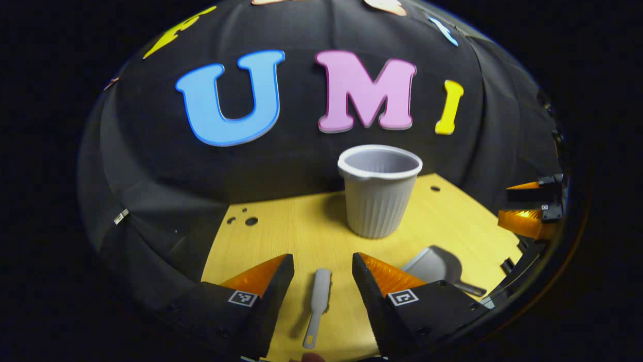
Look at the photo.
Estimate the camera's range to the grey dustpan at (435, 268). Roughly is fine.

0.29 meters

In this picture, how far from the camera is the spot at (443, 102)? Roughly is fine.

0.44 meters

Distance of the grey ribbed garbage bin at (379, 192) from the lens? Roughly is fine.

0.35 meters

